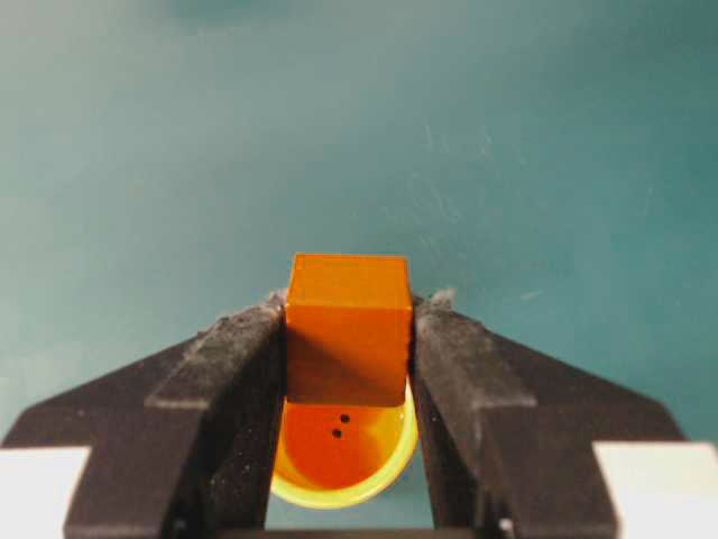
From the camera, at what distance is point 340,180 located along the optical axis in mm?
332

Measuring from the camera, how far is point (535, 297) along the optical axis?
0.31 metres

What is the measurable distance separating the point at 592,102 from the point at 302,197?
14.0 centimetres

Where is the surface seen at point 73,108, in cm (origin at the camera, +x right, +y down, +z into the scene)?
(-13.5, -8.2, 35.0)

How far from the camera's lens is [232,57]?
1.157ft

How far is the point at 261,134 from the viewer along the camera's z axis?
1.119ft

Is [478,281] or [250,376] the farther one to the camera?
[478,281]

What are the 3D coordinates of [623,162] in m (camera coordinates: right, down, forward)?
(0.120, -0.053, 0.326)

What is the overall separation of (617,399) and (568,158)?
25.4 centimetres

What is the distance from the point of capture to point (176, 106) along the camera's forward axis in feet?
1.14

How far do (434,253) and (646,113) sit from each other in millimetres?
118

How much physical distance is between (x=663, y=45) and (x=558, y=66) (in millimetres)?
50

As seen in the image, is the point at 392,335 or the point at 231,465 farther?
the point at 392,335

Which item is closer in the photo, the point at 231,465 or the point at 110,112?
the point at 231,465

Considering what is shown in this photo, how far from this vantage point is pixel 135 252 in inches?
12.91

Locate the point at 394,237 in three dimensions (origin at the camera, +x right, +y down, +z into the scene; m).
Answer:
(0.018, -0.019, 0.323)

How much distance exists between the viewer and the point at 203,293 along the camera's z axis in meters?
0.32

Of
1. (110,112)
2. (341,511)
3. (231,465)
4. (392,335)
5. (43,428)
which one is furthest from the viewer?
(110,112)

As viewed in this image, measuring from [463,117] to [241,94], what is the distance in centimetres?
10.6

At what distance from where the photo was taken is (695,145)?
12.85 inches

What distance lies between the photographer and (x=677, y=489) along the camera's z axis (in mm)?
77

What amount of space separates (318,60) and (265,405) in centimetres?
25.6

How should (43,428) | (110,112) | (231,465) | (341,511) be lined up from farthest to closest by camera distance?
(110,112)
(341,511)
(231,465)
(43,428)
